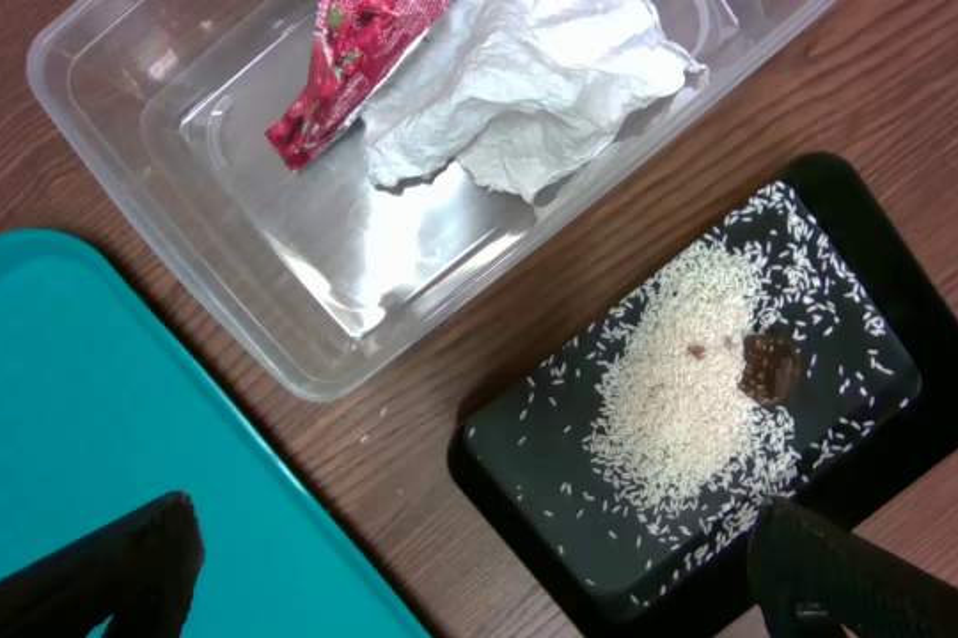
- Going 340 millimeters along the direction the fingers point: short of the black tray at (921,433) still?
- Nope
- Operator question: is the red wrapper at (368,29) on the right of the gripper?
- Nope
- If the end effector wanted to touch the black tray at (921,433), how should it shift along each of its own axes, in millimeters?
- Right by 271 millimeters, down by 137 millimeters, forward by 215 millimeters
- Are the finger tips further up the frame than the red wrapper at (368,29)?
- Nope
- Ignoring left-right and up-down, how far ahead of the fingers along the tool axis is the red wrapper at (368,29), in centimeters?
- 24.6 centimeters
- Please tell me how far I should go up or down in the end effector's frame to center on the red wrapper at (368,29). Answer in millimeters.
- Up by 83 millimeters
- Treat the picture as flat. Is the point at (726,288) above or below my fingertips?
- Above
